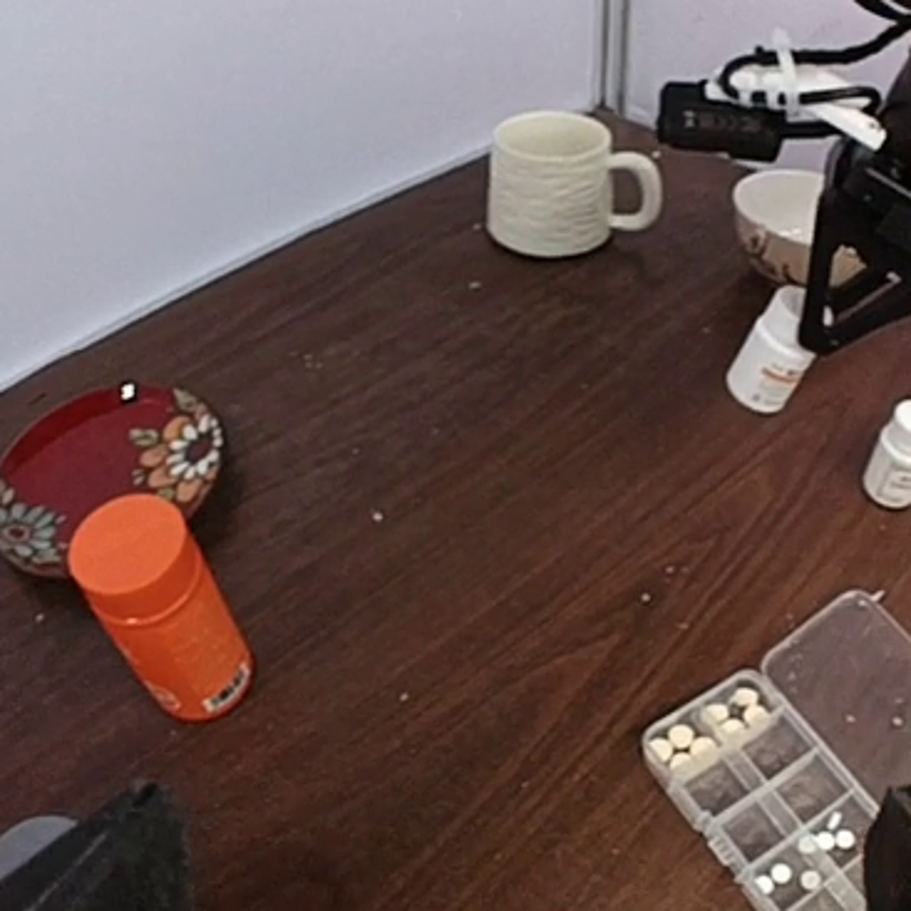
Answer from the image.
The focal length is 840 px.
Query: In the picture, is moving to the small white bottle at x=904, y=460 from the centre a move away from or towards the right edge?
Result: towards
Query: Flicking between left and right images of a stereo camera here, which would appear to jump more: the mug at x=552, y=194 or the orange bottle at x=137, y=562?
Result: the orange bottle
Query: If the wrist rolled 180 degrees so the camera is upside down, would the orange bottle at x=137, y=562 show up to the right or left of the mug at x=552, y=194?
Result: right
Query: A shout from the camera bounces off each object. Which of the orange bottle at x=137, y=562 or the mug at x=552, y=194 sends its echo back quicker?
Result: the orange bottle
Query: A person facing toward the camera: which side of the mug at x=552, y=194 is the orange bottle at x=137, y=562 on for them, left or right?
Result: right
